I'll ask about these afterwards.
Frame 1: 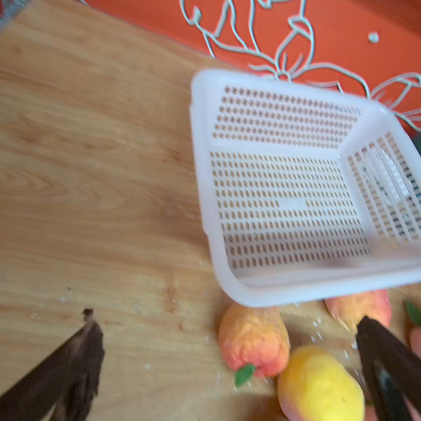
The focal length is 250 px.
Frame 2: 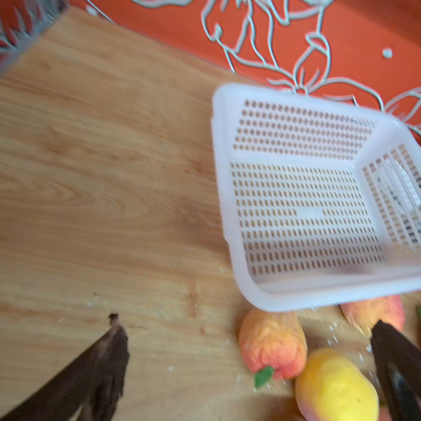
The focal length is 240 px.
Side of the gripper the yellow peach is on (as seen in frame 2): right
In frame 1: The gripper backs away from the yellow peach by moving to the left.
